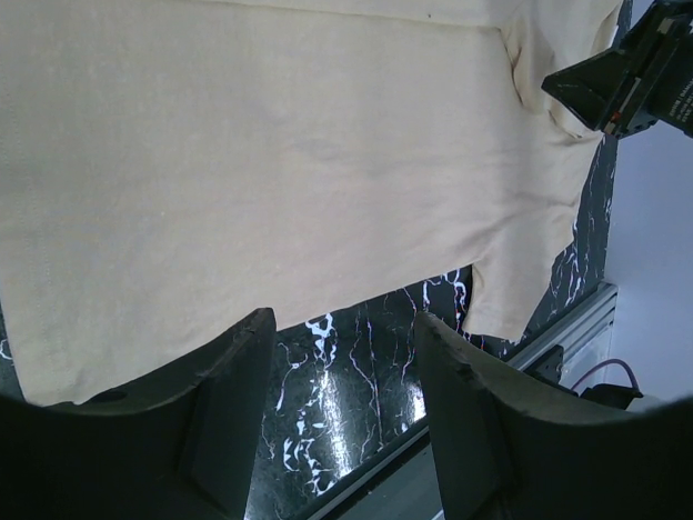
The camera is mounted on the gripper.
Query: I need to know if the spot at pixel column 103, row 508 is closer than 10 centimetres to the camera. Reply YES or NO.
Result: YES.
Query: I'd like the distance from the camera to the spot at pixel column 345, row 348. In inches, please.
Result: 15.1 inches.
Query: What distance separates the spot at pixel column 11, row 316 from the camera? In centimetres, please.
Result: 22.5 centimetres.
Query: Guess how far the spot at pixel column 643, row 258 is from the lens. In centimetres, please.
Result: 72.5 centimetres.
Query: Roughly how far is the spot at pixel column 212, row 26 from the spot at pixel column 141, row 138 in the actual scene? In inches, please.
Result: 3.1 inches.
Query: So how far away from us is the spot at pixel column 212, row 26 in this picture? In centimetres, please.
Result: 25.5 centimetres.
